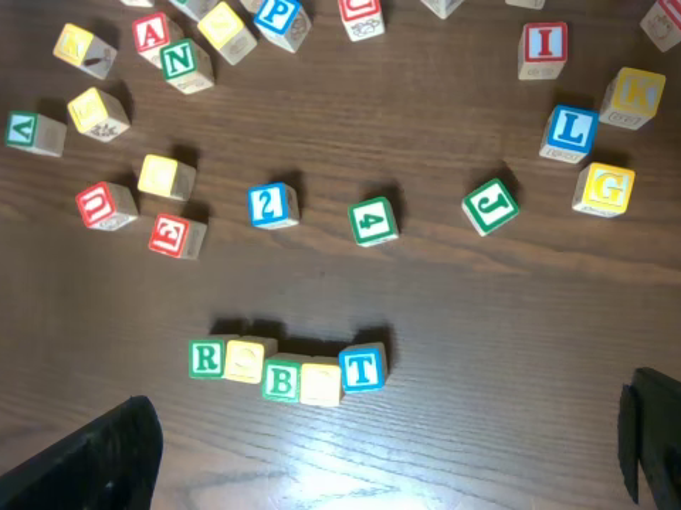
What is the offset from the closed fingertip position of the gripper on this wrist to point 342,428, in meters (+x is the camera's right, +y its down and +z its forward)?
(-0.005, 0.105, 0.276)

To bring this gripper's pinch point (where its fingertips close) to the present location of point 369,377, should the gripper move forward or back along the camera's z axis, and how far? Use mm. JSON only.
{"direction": "forward", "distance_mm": 241}

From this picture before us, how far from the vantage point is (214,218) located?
0.404 meters

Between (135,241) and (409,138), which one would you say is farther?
(135,241)

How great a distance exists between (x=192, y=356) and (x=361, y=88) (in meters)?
0.255

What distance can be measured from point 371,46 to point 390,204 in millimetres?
134

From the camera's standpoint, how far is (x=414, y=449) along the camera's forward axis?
0.357 m

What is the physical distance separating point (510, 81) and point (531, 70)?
0.021 metres

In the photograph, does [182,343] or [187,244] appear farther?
[182,343]

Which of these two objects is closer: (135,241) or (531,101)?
(531,101)

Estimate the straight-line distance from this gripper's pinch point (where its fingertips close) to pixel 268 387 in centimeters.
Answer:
27.2

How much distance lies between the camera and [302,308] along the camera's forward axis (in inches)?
15.06

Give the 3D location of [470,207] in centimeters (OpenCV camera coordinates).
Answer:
(9.4, -3.4, 32.6)

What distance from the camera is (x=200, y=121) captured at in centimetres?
41.0

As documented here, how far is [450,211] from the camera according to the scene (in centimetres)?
35.7

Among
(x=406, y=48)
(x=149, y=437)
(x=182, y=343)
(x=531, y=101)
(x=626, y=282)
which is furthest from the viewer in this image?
(x=182, y=343)

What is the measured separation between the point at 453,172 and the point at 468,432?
20.3 centimetres

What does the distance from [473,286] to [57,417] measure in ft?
1.265

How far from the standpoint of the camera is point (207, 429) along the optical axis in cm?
39.8

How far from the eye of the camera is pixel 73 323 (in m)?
0.433

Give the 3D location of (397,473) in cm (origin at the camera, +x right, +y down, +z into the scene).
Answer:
(4.6, 17.2, 35.9)

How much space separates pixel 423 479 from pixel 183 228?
27.3 cm

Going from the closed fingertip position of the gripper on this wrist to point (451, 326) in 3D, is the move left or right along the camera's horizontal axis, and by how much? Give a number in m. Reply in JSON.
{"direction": "right", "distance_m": 0.080}

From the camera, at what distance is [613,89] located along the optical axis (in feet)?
1.004

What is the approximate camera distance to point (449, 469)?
350 mm

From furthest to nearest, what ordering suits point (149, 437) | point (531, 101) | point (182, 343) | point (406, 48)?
point (182, 343) > point (406, 48) > point (531, 101) > point (149, 437)

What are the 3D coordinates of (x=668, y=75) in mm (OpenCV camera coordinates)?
(247, -135, 323)
